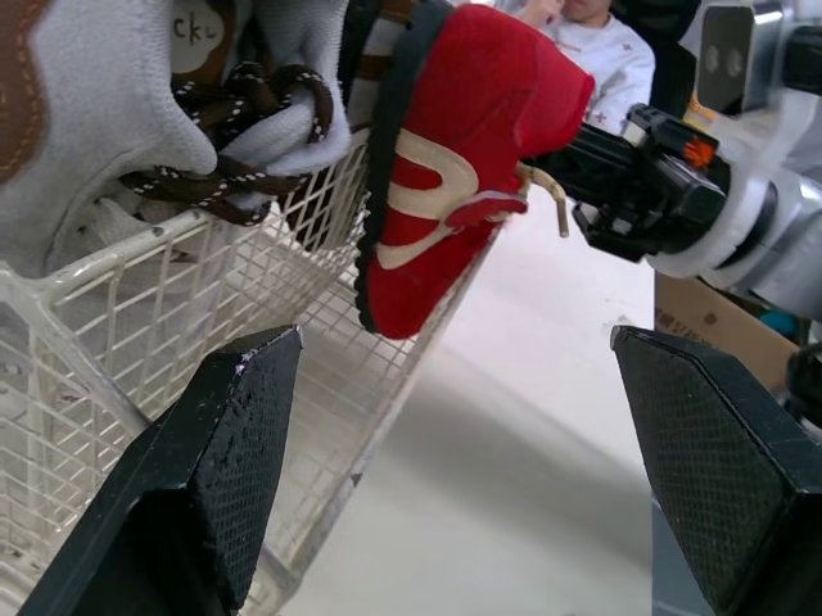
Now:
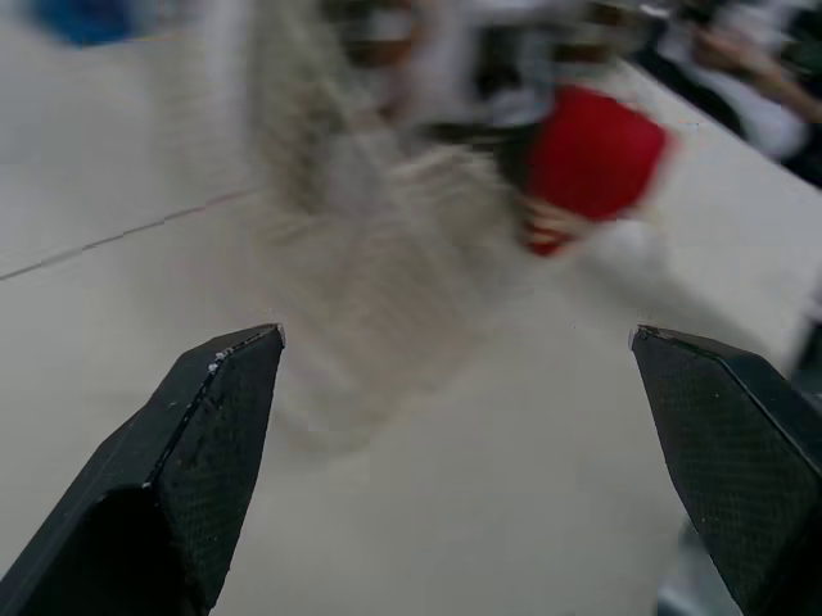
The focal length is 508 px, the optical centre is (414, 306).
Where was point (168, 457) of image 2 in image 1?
on the gripper
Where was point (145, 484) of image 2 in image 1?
on the gripper
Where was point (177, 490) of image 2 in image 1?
on the gripper
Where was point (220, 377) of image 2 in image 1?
on the gripper
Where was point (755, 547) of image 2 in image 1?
on the gripper
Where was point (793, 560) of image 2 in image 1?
on the gripper
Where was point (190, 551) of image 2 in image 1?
on the gripper
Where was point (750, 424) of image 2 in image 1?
on the gripper
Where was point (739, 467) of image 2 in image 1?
on the gripper
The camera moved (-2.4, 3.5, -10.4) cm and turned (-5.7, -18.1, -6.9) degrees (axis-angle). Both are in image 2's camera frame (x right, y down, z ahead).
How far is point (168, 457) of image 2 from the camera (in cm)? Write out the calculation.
Same point in image 1: it moves with the camera, so can't triangulate
Estimated depth: about 5.8 cm
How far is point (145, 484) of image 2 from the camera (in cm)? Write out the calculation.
Same point in image 1: it moves with the camera, so can't triangulate
Estimated depth: about 5.5 cm
